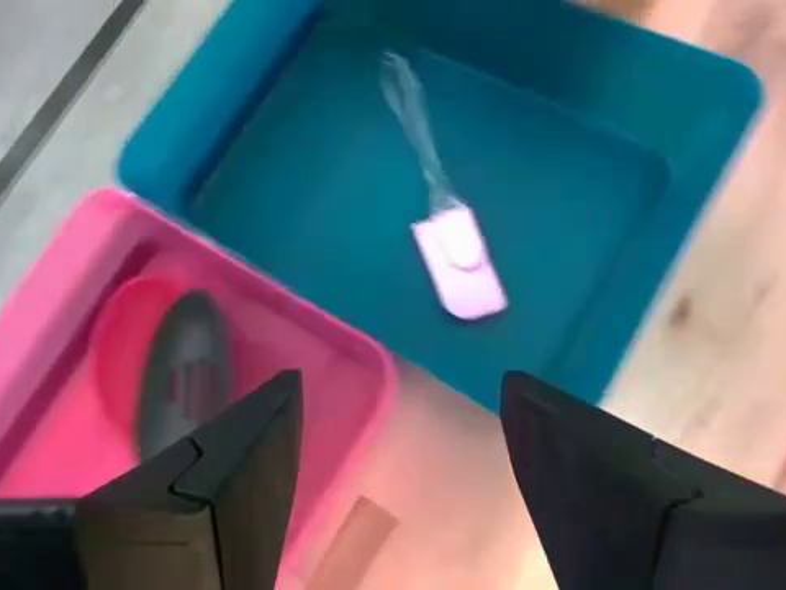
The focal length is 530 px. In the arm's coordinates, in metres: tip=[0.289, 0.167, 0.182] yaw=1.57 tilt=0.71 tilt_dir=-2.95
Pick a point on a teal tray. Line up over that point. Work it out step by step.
Teal tray: at (591, 113)
Where the gripper would land: (432, 453)
Gap right in the image: about 0.098 m
Gap up in the image: about 0.178 m
Image right, in the arm's axes = (cos(yaw), sin(yaw)) = (cos(1.57), sin(1.57)) = (0.001, 1.000)
Image up, in the arm's axes = (-sin(yaw), cos(yaw)) = (-1.000, 0.001)
Move = gap right * image right + gap up * image up = 0.098 * (0.001, 1.000) + 0.178 * (-1.000, 0.001) = (-0.178, 0.098) m
New position = tip + move = (0.289, 0.167) + (-0.178, 0.098) = (0.111, 0.265) m
Length of the move = sqrt((-0.178)^2 + 0.098^2) = 0.203 m
Already lined up (within 0.02 m)? 0.203 >= 0.02, so no
